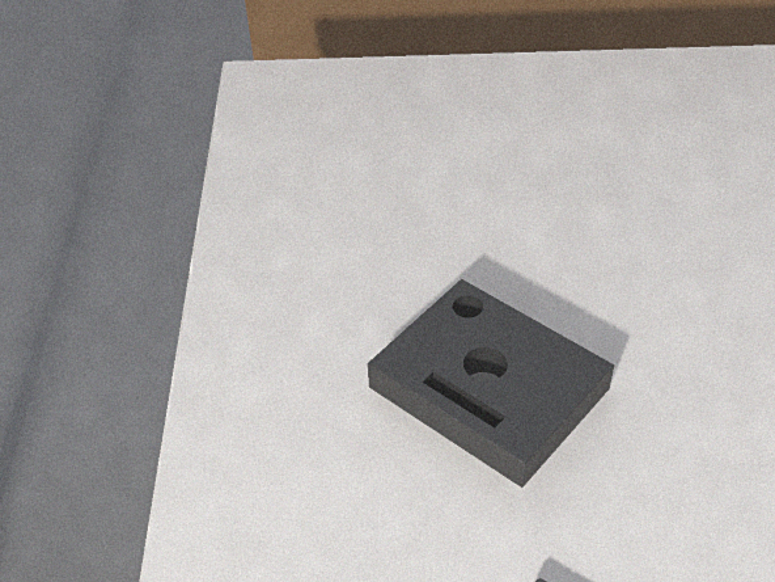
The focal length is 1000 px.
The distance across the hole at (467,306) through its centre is 16 millimeters.
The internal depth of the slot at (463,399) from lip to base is 13 millimeters.
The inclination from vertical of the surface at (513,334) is 90°.
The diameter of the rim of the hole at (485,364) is 21 millimeters.
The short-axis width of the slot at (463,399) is 9 millimeters.
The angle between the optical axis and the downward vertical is 44°.
